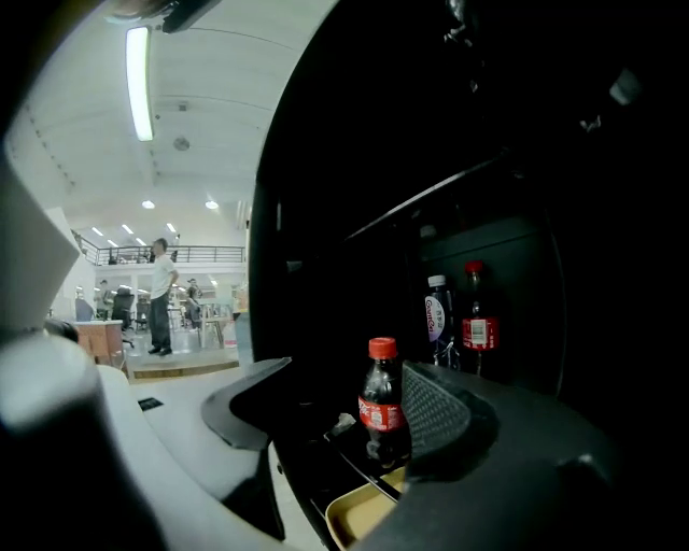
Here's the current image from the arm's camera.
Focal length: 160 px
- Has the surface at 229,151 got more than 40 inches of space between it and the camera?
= Yes.
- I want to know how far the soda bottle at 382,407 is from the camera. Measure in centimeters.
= 13.0
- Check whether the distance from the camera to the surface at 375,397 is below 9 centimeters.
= No.
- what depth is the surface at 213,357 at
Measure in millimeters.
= 1642
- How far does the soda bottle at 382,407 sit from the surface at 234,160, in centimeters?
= 299.0
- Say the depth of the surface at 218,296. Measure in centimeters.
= 218.5
